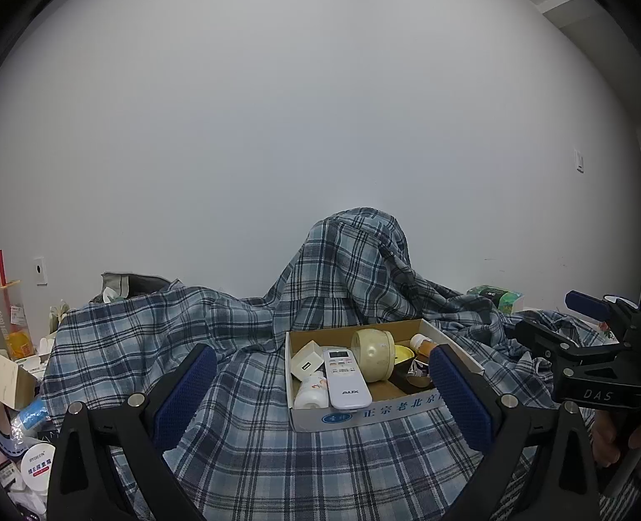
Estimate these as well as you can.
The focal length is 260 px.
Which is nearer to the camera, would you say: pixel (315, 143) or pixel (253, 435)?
pixel (253, 435)

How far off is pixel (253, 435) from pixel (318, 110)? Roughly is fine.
59 centimeters

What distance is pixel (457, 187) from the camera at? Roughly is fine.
57 centimeters

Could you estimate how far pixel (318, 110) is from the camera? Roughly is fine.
50 centimeters

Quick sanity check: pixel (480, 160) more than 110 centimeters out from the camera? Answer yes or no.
no

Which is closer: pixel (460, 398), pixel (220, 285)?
pixel (460, 398)

